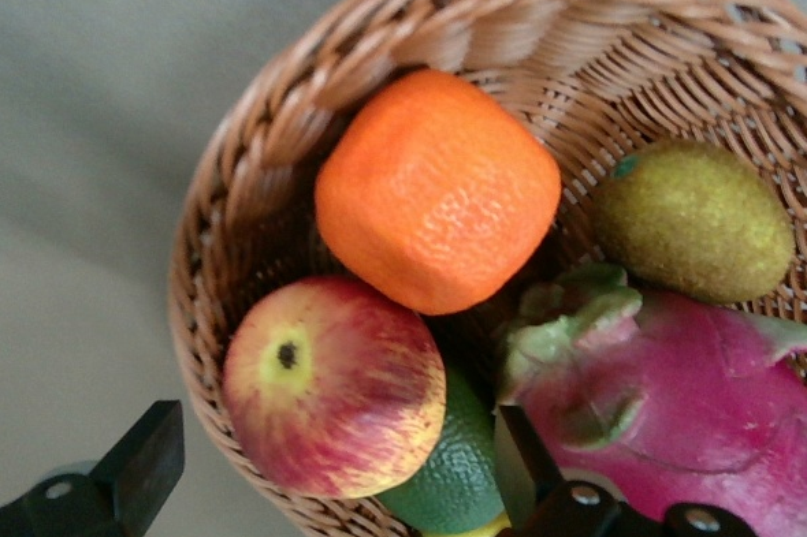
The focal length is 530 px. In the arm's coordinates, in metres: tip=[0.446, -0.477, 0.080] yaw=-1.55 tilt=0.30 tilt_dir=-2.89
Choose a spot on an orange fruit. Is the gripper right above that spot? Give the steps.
Orange fruit: pixel (438, 189)
Where the gripper would land: (340, 435)
Error right in the image ≈ 0.031 m
Error up in the image ≈ 0.076 m
Image right, in the arm's axes = (cos(yaw), sin(yaw)) = (cos(-1.55), sin(-1.55)) = (0.021, -1.000)
Image up, in the arm's axes = (-sin(yaw), cos(yaw)) = (1.000, 0.021)
Move = error right × image right + error up × image up = 0.031 × (0.021, -1.000) + 0.076 × (1.000, 0.021) = (0.077, -0.029) m
Goal = tip + move = (0.446, -0.477) + (0.077, -0.029) = (0.523, -0.506) m
Length of the move = √(0.077² + (-0.029)²) = 0.082 m
Lined up (within 0.02 m)? 0.082 ≥ 0.02, so no
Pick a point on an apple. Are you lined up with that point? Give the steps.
Apple: pixel (334, 373)
Where the gripper would land: (340, 435)
Error right in the image ≈ 0.000 m
Error up in the image ≈ 0.028 m
Image right, in the arm's axes = (cos(yaw), sin(yaw)) = (cos(-1.55), sin(-1.55)) = (0.021, -1.000)
Image up, in the arm's axes = (-sin(yaw), cos(yaw)) = (1.000, 0.021)
Move = error right × image right + error up × image up = 0.000 × (0.021, -1.000) + 0.028 × (1.000, 0.021) = (0.028, 0.001) m
Goal = tip + move = (0.446, -0.477) + (0.028, 0.001) = (0.474, -0.476) m
Length of the move = √(0.028² + 0.001²) = 0.028 m
Lined up (within 0.02 m)? 0.028 ≥ 0.02, so no
